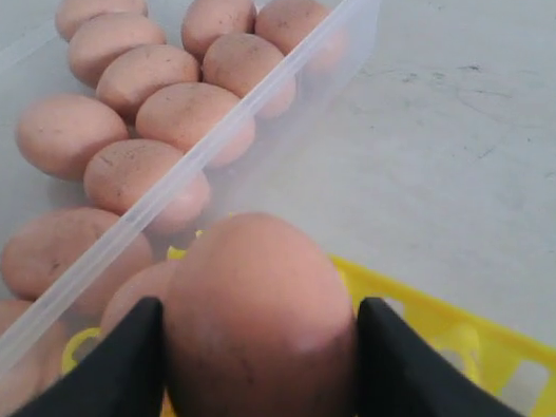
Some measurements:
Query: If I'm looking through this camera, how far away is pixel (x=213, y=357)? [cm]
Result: 9.9 cm.
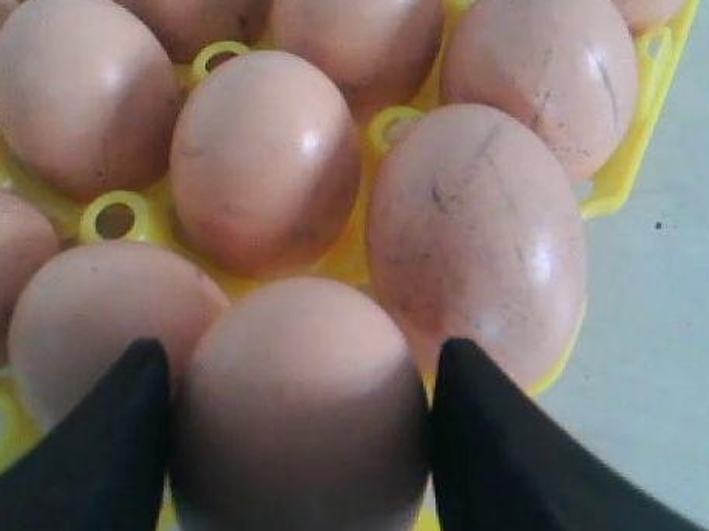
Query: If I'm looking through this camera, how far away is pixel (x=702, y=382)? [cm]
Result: 20.0 cm.
